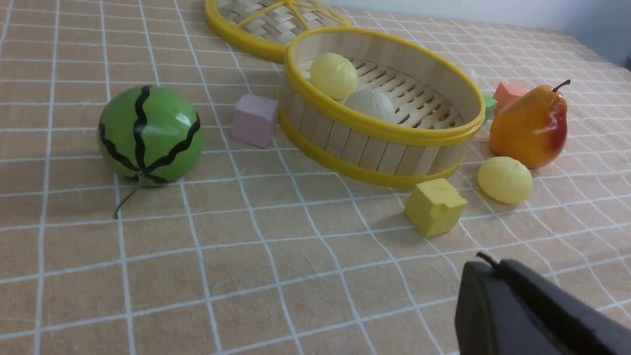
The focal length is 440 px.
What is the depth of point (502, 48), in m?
0.859
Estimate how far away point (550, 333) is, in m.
0.087
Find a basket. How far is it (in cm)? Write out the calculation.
Pixel: (385, 129)
Opposite edges: (285, 76), (470, 141)
Span in pixels = √((470 - 285)² + (141 - 76)²) = 196 px
Actual span ≈ 19.1 cm
Distance = focal length × actual span / span in pixels = 440 × 19.1 / 196 = 42.9 cm
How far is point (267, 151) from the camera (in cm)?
43.3
